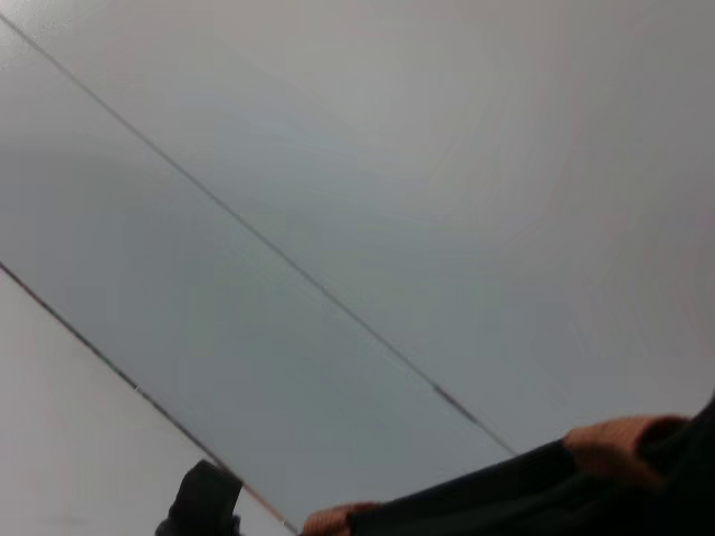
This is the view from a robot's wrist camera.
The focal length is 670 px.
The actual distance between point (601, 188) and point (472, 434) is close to 11.4 inches.
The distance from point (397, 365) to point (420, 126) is 10.0 inches.
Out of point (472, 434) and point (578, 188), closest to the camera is point (578, 188).
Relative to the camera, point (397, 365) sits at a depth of 26.3 inches.
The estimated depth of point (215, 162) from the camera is 25.5 inches.
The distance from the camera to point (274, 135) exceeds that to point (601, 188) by 4.2 inches.
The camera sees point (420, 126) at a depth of 20.5 inches.
